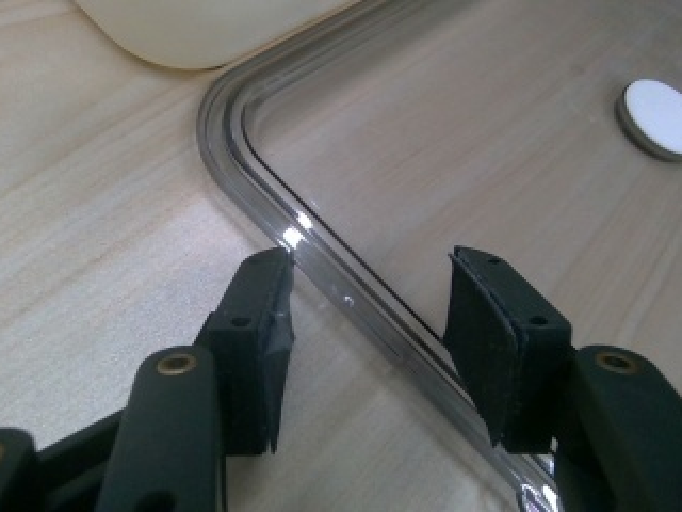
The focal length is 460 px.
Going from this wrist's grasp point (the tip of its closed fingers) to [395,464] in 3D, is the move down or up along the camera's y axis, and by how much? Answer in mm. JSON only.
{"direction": "down", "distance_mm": 40}

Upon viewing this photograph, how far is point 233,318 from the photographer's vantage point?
7.2cm

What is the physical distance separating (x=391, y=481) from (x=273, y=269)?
57mm

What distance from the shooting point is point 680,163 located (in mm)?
182

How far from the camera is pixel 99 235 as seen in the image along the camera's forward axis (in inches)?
4.28

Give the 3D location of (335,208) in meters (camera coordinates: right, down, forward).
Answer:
(-0.002, -0.013, 0.130)

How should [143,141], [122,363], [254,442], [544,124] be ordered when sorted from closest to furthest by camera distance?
[254,442]
[122,363]
[143,141]
[544,124]

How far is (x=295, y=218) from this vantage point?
125 millimetres

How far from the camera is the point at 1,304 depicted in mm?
97

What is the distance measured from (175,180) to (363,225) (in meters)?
0.052

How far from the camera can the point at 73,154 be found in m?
0.115

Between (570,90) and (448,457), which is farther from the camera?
(570,90)

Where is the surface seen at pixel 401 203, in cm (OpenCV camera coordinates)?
(1.8, -1.5, 13.6)

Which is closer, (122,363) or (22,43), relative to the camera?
(122,363)

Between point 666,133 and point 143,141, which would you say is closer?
point 143,141

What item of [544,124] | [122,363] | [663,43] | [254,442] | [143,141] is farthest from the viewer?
[663,43]

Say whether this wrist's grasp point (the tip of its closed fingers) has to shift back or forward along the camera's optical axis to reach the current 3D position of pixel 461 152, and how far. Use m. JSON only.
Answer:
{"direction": "forward", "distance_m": 0.038}

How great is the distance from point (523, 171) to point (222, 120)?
0.098 m

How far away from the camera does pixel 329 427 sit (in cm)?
10.5

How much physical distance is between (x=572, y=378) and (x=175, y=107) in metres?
0.117

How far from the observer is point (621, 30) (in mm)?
210

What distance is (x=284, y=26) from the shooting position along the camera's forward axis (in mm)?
139

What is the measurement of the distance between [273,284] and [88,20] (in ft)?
0.353

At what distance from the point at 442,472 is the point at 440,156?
91mm

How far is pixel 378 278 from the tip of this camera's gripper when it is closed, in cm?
1.1

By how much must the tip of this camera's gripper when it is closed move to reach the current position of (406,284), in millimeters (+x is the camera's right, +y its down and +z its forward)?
(12, 0, 12)

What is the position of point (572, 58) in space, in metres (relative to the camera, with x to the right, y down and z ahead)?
(0.094, -0.080, 0.190)
